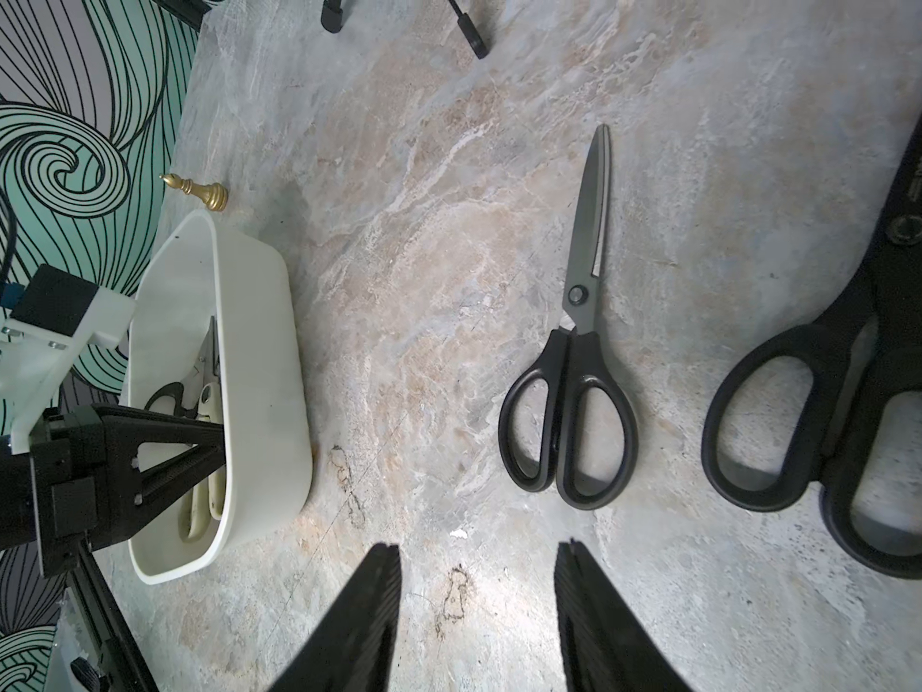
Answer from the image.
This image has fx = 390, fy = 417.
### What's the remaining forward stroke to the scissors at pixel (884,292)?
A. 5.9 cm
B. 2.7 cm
A. 5.9 cm

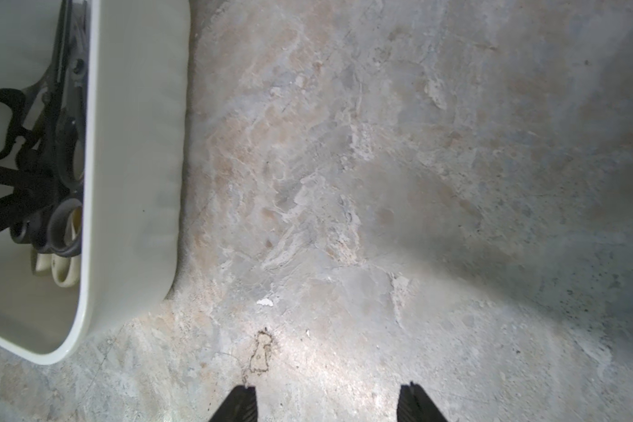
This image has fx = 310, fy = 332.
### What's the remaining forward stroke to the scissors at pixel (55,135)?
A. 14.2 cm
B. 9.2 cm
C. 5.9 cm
A. 14.2 cm

